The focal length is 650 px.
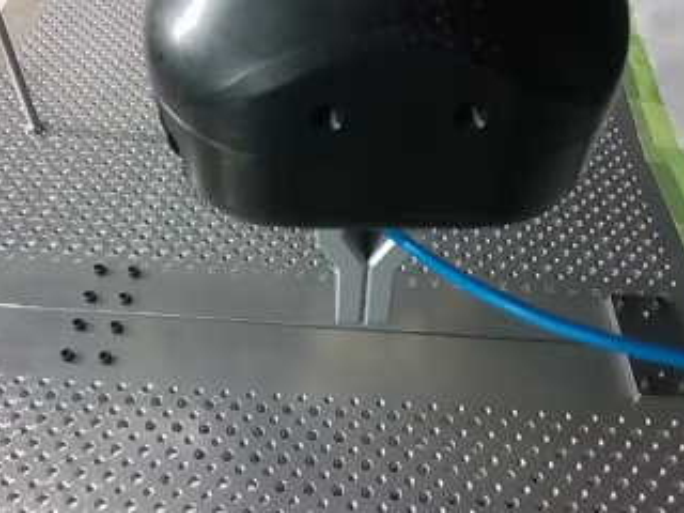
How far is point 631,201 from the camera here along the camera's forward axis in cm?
66.3

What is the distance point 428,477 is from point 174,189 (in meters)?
0.370

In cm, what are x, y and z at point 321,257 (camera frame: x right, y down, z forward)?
(-1.9, 0.1, 59.4)

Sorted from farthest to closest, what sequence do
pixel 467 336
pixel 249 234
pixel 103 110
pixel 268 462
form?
pixel 103 110 → pixel 249 234 → pixel 467 336 → pixel 268 462

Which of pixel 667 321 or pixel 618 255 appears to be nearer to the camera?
pixel 667 321

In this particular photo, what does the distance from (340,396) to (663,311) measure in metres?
0.290

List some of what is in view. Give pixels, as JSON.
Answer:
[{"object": "blue cable", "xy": [539, 319]}]

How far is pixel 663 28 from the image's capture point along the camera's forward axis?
900mm

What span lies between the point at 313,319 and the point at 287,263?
6.7 cm

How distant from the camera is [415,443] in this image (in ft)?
1.571

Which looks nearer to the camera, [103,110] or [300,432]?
[300,432]

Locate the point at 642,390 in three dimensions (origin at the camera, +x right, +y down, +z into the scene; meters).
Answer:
(0.232, 0.104, 0.512)

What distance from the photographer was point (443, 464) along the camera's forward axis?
465mm

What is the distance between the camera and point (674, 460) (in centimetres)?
47.9

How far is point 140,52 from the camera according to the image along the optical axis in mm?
807

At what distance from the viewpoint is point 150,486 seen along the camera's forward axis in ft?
1.449

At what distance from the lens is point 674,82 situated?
817 millimetres

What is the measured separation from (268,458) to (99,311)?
19.7 cm
